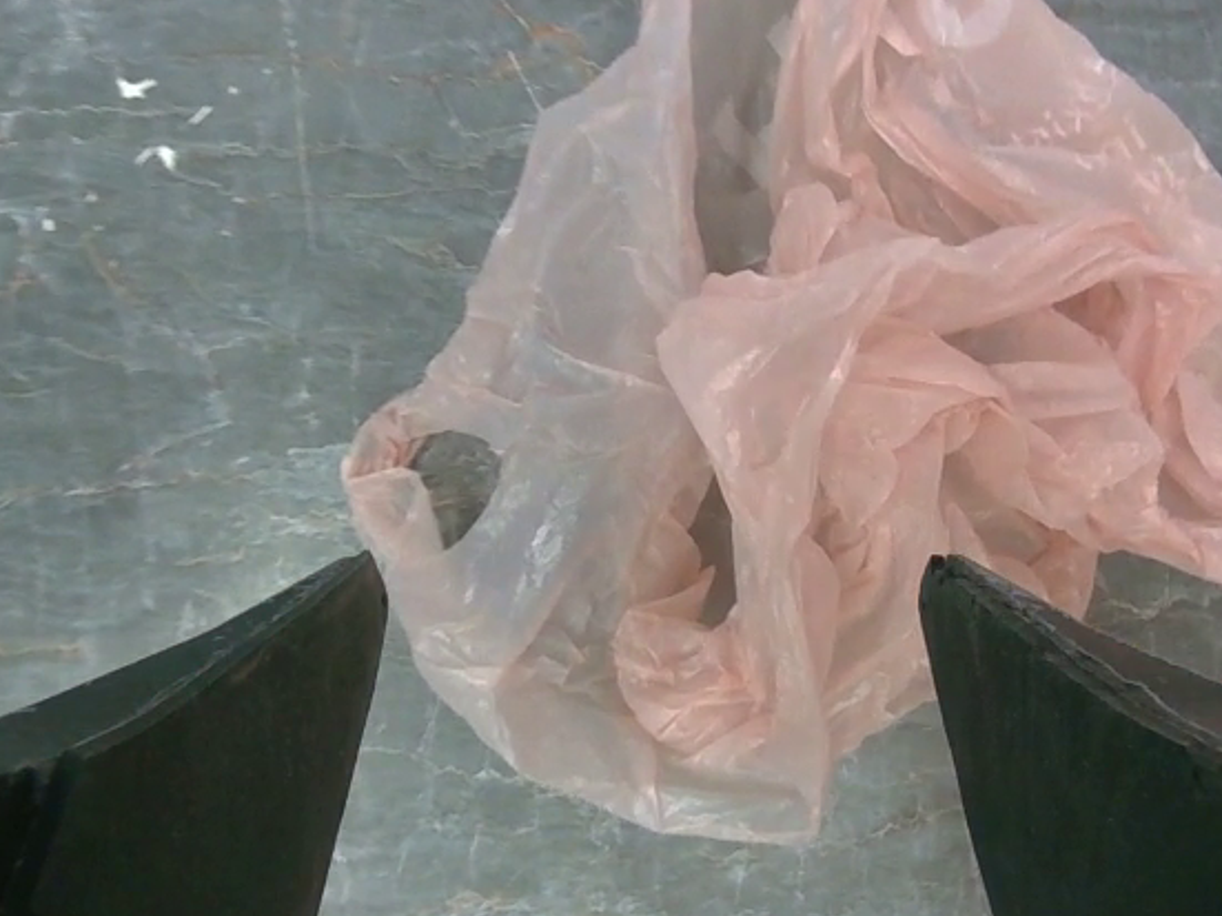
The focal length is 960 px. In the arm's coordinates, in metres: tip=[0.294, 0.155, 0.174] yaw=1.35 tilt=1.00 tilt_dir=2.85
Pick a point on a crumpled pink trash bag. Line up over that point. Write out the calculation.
Crumpled pink trash bag: pixel (881, 378)
Where the gripper would land: (615, 576)
Gap right in the picture ≈ 0.056 m
Gap up in the picture ≈ 0.043 m
Picture right, in the arm's axes = (cos(yaw), sin(yaw)) = (cos(1.35), sin(1.35)) = (0.219, 0.976)
Picture up, in the arm's axes = (-sin(yaw), cos(yaw)) = (-0.976, 0.219)
Move = gap right × picture right + gap up × picture up = 0.056 × (0.219, 0.976) + 0.043 × (-0.976, 0.219) = (-0.030, 0.064) m
Target = tip + move = (0.294, 0.155) + (-0.030, 0.064) = (0.264, 0.219) m
Length of the move = √((-0.030)² + 0.064²) = 0.071 m
Lined up to begin with (within 0.02 m)? 0.071 ≥ 0.02, so no
